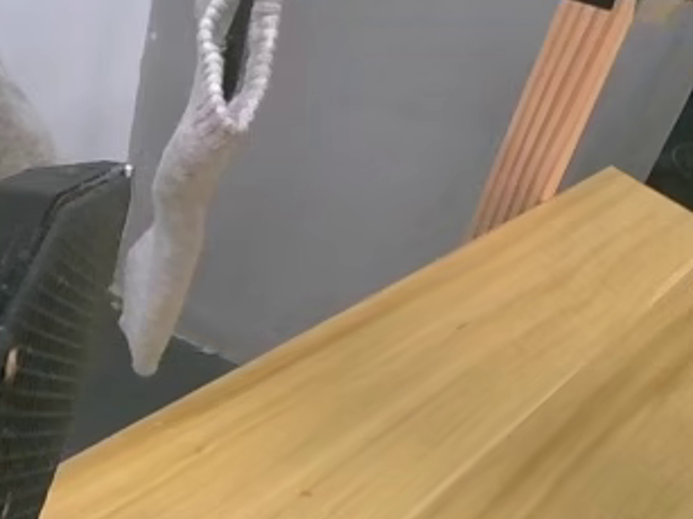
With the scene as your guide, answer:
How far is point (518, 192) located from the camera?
2.085 feet

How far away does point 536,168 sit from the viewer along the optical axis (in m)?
0.617

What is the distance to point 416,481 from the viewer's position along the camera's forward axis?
14.73 inches

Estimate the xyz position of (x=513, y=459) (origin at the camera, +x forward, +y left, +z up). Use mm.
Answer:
(395, -71, -86)

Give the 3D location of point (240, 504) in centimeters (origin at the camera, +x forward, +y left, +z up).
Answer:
(34.5, 4.0, -9.1)

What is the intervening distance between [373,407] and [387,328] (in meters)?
0.057

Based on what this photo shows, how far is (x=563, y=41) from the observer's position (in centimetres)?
55.5

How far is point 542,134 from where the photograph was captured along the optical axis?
601mm

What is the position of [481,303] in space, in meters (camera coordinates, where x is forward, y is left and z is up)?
(0.486, -0.071, -0.024)

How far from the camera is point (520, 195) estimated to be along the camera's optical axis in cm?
63.5

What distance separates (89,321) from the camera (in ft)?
0.295

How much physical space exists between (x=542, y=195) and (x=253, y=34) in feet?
1.315

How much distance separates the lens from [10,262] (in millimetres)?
73

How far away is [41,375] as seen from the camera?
7.6 centimetres

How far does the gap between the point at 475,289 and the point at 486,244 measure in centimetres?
5.2

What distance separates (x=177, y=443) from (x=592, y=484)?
0.176m
